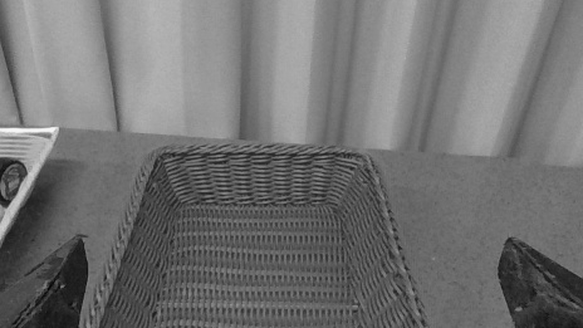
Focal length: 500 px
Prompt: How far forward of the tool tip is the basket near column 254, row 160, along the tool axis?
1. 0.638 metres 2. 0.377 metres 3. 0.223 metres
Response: 2. 0.377 metres

